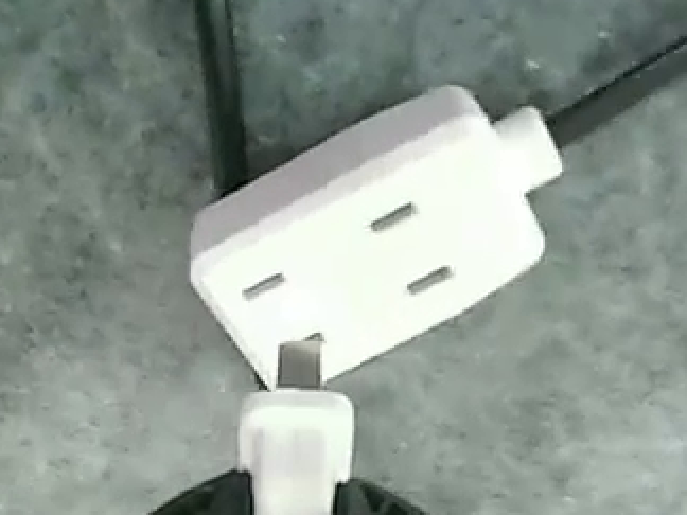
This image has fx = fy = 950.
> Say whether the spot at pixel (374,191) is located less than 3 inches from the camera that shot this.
nope
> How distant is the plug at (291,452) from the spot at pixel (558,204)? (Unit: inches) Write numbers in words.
three inches
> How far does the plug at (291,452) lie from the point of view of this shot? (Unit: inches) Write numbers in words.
five inches
